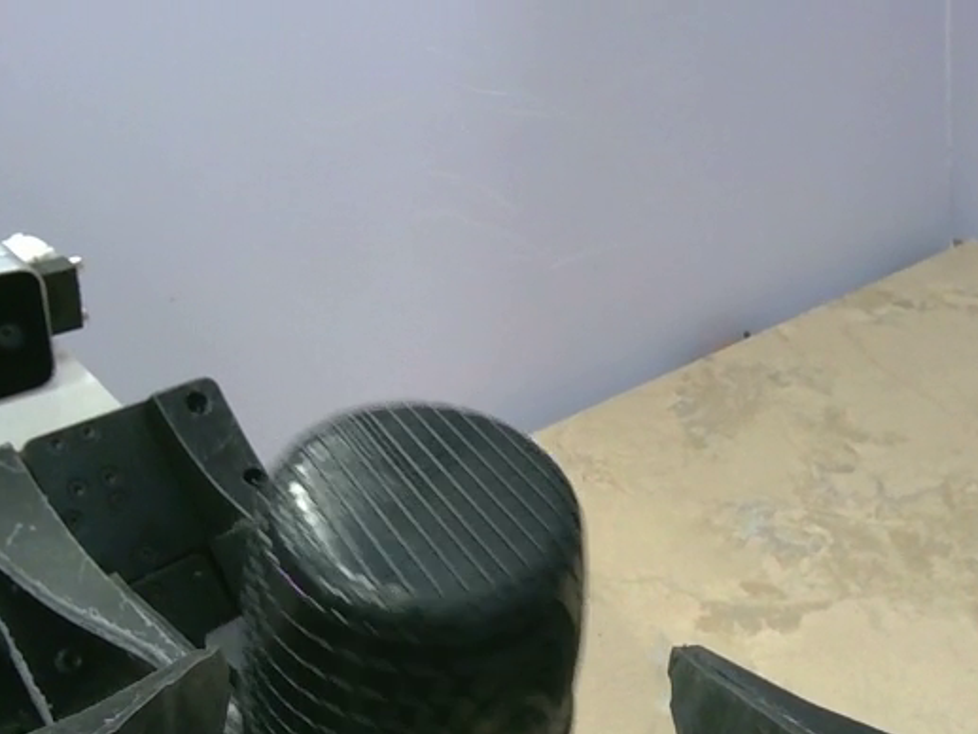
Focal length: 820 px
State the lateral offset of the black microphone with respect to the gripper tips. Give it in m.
left by 0.003 metres
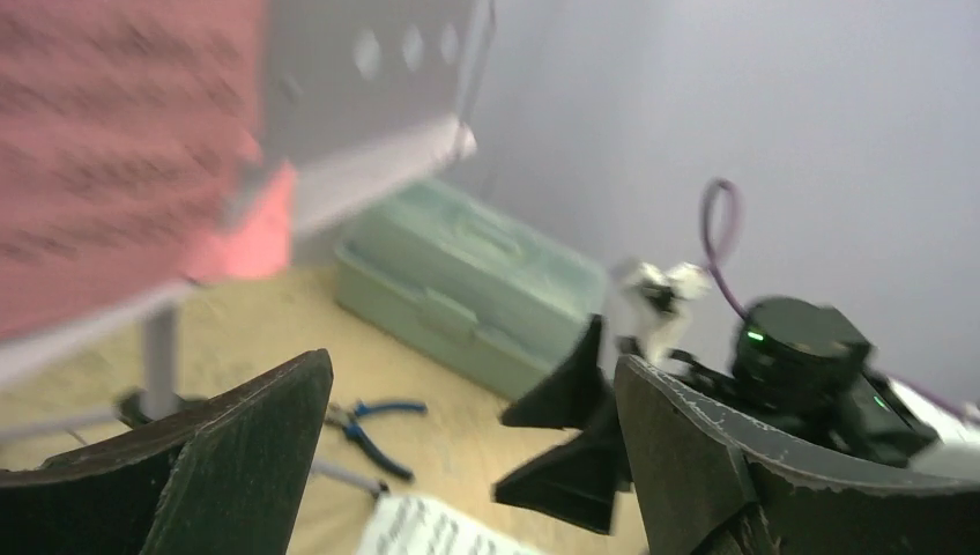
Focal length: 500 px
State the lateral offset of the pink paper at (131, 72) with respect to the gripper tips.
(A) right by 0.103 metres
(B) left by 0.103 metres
(B)
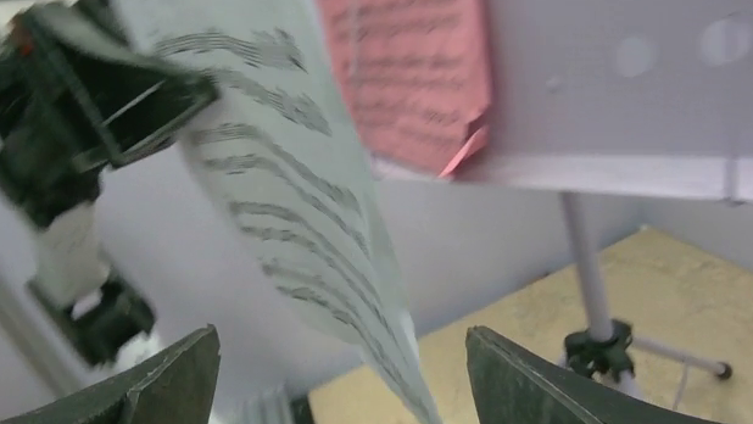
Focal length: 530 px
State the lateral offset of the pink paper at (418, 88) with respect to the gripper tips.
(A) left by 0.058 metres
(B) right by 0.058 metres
(B)
